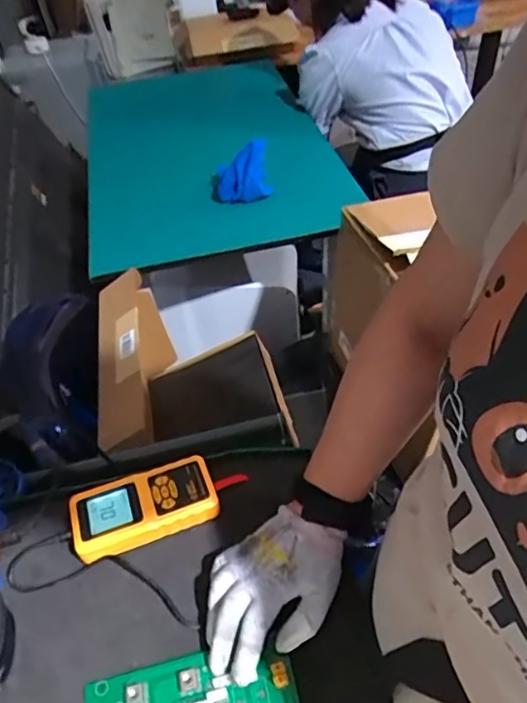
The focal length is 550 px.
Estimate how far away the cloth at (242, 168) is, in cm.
114.4
